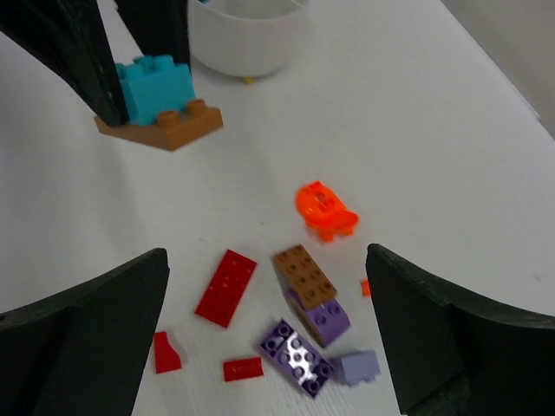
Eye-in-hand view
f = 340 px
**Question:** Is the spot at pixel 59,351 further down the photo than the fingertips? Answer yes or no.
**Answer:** yes

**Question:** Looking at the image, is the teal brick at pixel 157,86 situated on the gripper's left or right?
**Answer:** left

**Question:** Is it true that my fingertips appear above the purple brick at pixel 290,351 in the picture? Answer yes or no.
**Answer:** yes

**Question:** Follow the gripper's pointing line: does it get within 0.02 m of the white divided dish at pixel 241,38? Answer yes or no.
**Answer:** no

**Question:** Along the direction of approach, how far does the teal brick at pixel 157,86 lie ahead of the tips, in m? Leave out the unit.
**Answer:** 0.058

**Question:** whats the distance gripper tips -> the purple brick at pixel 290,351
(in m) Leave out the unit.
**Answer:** 0.173

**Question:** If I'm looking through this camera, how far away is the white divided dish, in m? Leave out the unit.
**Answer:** 0.354

